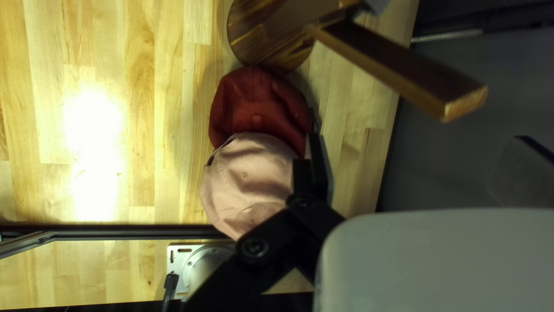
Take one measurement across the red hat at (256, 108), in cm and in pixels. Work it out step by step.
True size: about 16.3 cm
Edge pixels: (212, 104), (310, 115)
Size in the image = sqrt((310 - 212)^2 + (115 - 104)^2) = 99 px
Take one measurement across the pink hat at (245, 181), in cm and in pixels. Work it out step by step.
True size: about 17.6 cm
Edge pixels: (207, 216), (287, 144)
Size in the image = sqrt((287 - 207)^2 + (216 - 144)^2) = 108 px
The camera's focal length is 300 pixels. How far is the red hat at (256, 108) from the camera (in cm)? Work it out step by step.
Depth = focal length * true size / size in the image = 300 * 16.3 / 99 = 49.4 cm
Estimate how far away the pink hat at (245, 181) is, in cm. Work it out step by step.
Depth = focal length * true size / size in the image = 300 * 17.6 / 108 = 48.9 cm
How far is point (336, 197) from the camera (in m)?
0.677
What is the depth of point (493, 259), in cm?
6.5
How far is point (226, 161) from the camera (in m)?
0.439
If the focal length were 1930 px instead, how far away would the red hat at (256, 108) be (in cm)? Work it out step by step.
Depth = focal length * true size / size in the image = 1930 * 16.3 / 99 = 317.8 cm
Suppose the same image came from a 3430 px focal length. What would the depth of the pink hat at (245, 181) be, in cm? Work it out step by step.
Depth = focal length * true size / size in the image = 3430 * 17.6 / 108 = 559.0 cm
